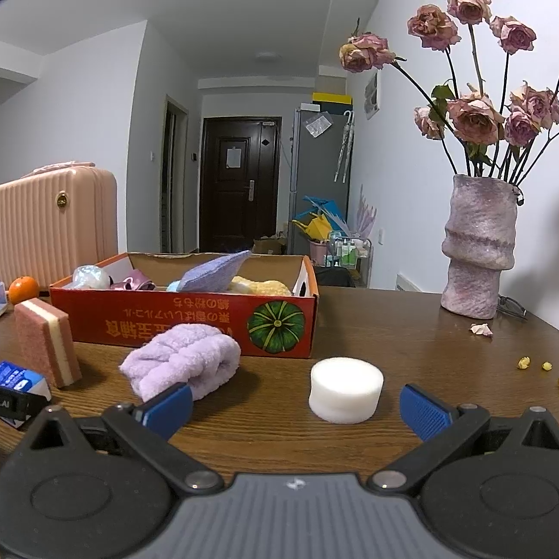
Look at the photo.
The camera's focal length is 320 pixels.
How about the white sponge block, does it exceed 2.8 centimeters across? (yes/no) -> Yes.
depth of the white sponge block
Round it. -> ~24 centimeters.
